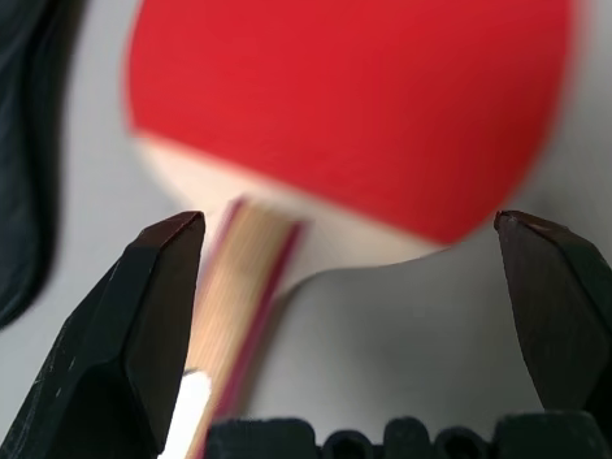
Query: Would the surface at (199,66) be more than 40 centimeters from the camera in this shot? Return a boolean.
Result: False
